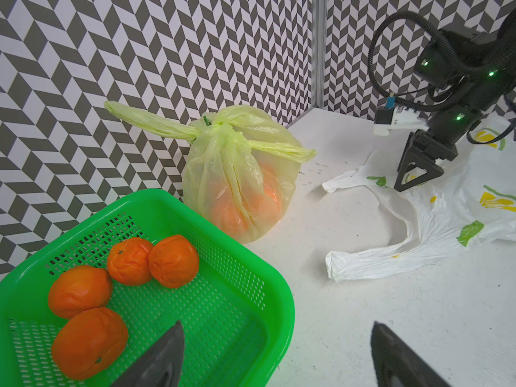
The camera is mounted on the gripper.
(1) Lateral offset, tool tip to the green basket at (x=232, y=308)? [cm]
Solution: left 5.1
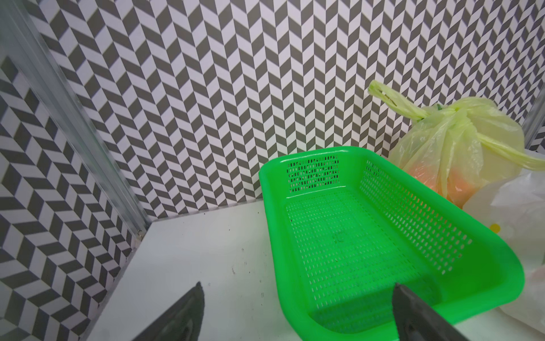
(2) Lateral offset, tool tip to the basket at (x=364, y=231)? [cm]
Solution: right 14.8
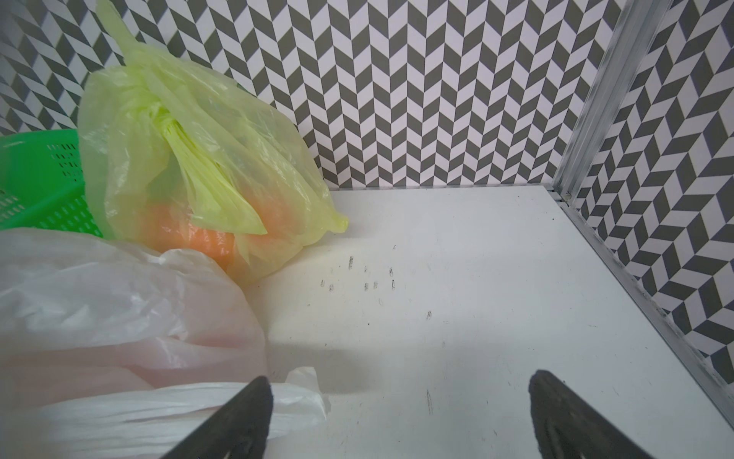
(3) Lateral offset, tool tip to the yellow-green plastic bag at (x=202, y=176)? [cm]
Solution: left 14.9
